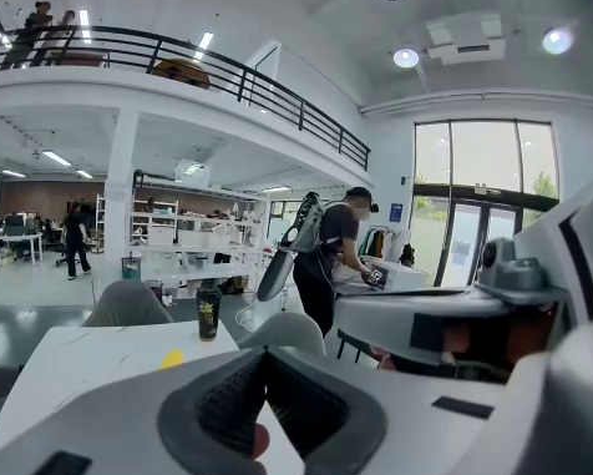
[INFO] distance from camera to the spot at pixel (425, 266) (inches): 161.1
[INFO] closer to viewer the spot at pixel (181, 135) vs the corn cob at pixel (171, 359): corn cob at pixel (171, 359)
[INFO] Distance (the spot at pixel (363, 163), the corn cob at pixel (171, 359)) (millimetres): 5446
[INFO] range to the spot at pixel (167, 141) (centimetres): 283.0
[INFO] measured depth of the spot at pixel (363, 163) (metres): 4.849
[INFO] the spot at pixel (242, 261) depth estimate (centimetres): 339.4
